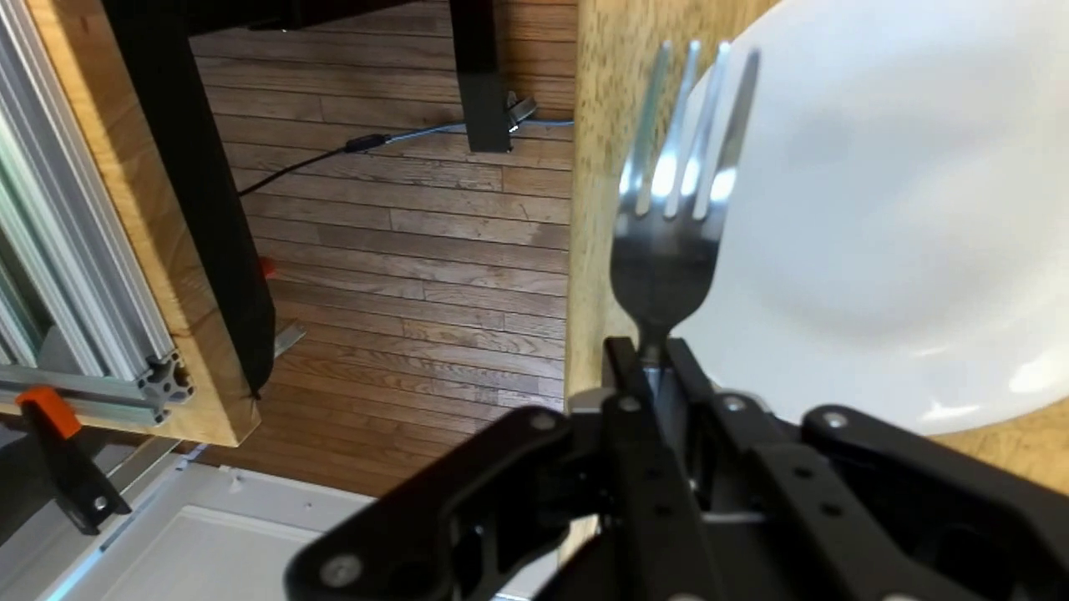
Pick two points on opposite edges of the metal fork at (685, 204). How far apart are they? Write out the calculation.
True size ≈ 3.0 cm
Opposite edges: (618, 189), (725, 213)
Size in pixels = √((725 − 618)² + (213 − 189)²) = 110 px
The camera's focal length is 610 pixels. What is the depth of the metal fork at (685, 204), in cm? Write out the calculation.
Distance from the camera = focal length × true size / size in pixels = 610 × 3.0 / 110 = 16.6 cm
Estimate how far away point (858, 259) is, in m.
0.227
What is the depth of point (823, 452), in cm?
11.6
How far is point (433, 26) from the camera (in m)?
1.152
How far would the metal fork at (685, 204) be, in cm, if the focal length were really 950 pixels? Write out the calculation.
Distance from the camera = focal length × true size / size in pixels = 950 × 3.0 / 110 = 25.9 cm
